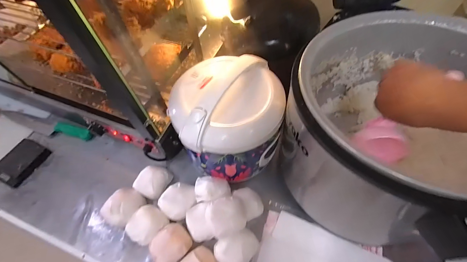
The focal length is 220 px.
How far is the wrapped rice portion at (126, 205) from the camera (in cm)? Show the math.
Edges: (137, 191), (107, 222)
Physical size ≈ 10.7 cm
Size in the image = √((137 − 107)² + (222 − 191)²) = 43 px
Distance from the camera = focal length × physical size / size in the image = 220 × 10.7 / 43 = 54.7 cm
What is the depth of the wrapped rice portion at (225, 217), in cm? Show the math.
Edges: (206, 222), (244, 207)
Physical size ≈ 8.6 cm
Size in the image = √((244 − 206)² + (222 − 207)²) = 41 px
Distance from the camera = focal length × physical size / size in the image = 220 × 8.6 / 41 = 46.1 cm
